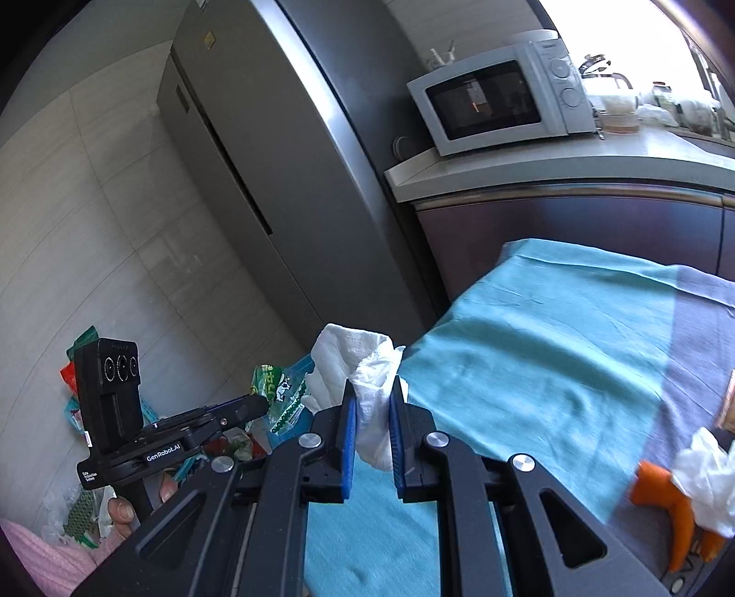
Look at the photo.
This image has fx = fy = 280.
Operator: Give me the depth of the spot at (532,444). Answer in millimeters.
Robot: Approximately 155 millimeters.
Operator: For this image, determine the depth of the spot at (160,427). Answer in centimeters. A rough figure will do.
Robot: About 18 centimeters from the camera.
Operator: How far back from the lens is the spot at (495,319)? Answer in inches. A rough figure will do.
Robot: It's roughly 10 inches from the lens.
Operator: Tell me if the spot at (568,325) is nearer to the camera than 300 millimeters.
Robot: yep
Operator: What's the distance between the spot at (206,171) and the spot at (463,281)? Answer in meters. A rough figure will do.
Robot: Looks like 1.08 meters.
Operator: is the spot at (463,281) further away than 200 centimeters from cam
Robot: nope
